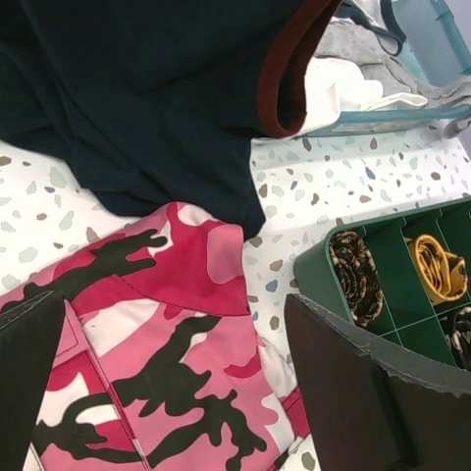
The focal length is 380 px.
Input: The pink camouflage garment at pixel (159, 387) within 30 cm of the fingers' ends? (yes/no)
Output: Yes
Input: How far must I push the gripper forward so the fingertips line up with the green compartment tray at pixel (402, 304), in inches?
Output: Approx. 6.2 in.
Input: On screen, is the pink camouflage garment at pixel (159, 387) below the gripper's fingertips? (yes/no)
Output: Yes.
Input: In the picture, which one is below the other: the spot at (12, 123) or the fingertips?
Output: The fingertips appear below the spot at (12, 123) in the picture.
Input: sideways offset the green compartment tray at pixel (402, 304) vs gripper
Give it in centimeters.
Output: Best guess: 25.5 cm to the right.
